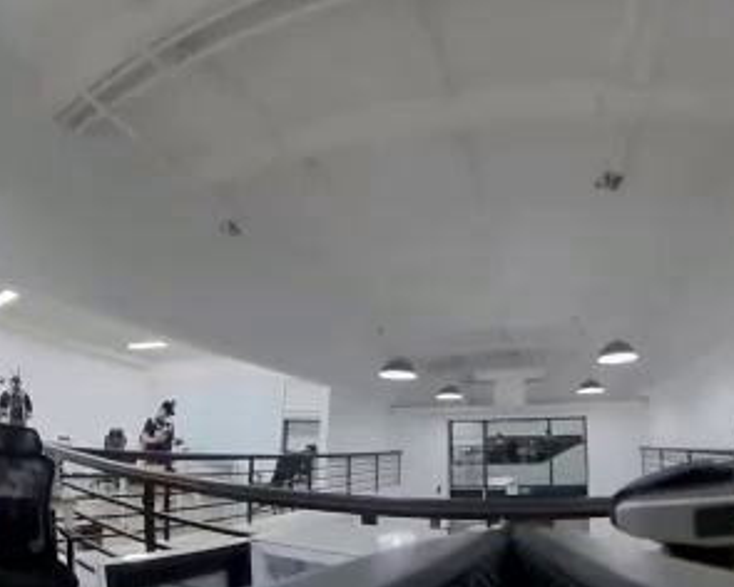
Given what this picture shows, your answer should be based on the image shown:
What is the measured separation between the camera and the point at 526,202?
342.1cm

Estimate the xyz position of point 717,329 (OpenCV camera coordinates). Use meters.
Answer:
(4.158, 0.316, 3.170)

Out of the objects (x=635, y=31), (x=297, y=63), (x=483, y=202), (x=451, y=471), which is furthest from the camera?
(x=451, y=471)

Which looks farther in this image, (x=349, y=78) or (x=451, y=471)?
(x=451, y=471)

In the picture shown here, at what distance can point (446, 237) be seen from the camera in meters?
4.166

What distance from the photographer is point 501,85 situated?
241.5 centimetres

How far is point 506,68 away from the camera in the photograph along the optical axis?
7.500 feet

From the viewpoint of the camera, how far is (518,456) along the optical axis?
6813 mm

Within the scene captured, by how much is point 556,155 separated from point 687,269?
277.7cm

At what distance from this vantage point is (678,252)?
11.262 ft

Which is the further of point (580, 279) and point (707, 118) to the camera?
point (580, 279)

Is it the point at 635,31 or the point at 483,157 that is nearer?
the point at 635,31

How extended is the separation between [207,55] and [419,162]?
1818mm

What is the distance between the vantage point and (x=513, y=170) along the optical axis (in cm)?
311.0

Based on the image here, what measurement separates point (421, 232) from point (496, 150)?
4.648 feet

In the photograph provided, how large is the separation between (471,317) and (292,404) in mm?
3573

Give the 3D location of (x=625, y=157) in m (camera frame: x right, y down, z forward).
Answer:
(2.095, -1.261, 2.619)

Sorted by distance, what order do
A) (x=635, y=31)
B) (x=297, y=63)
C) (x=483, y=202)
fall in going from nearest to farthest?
(x=635, y=31), (x=297, y=63), (x=483, y=202)

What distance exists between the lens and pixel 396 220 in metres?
4.048

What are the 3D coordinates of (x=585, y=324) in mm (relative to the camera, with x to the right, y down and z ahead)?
(3462, 439, 5254)

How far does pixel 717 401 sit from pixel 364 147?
5325mm

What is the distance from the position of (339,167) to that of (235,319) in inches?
90.04

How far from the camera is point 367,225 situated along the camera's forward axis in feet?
13.838
